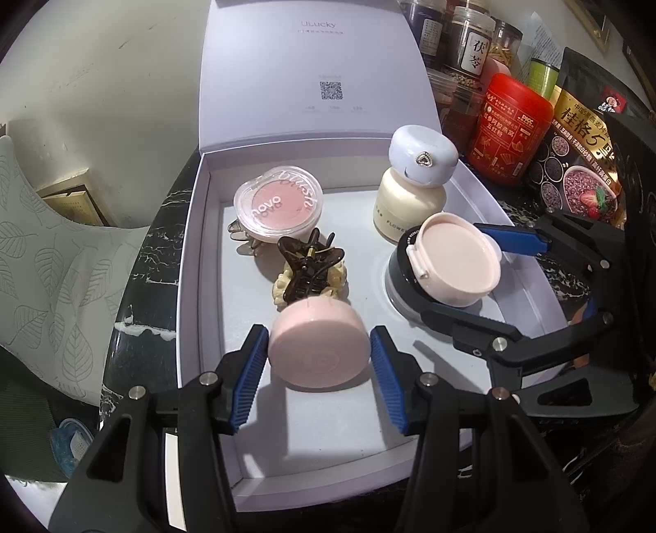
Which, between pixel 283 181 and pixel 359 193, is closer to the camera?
pixel 283 181

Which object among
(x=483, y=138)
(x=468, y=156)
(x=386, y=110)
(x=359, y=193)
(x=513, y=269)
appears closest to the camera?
(x=513, y=269)

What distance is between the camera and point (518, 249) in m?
0.131

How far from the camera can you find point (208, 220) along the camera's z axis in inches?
6.75

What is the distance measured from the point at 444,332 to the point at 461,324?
1.5 cm

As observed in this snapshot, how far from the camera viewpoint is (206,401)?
0.064 metres

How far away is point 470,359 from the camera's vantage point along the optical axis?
0.147 m

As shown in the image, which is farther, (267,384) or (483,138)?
(483,138)

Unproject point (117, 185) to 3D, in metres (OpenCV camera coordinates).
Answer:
(-0.544, -0.206, 0.489)

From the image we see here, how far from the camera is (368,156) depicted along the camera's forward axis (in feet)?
0.692

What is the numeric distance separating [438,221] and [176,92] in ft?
1.623

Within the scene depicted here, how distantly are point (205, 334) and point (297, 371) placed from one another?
5.4cm

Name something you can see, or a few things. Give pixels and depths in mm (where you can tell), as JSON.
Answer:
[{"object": "open lilac gift box", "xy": [188, 287], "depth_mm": 116}, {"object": "red canister", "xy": [508, 127], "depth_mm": 219}, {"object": "cereal bag", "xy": [582, 163]}, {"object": "box lid", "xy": [312, 70], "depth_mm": 174}, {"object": "novo blush pot", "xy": [278, 202], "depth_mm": 150}, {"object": "black marble tabletop", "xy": [151, 246], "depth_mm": 190}]

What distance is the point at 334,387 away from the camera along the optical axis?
0.136 meters

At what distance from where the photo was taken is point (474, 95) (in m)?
0.231

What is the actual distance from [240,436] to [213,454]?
9.0 centimetres

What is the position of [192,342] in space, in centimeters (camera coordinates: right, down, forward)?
(-6.0, 3.8, 10.4)

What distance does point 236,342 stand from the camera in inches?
5.76
